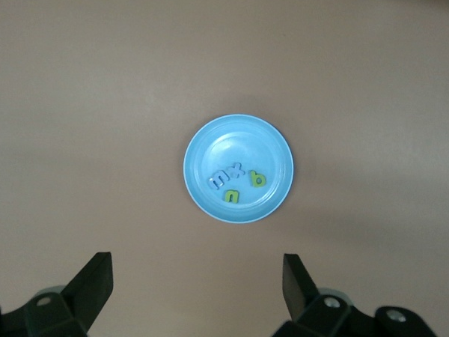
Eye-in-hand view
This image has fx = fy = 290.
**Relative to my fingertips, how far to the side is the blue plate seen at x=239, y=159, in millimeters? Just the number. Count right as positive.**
53

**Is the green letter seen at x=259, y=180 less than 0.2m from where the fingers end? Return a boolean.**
false

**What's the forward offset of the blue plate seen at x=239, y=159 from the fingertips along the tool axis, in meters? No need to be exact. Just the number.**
0.39

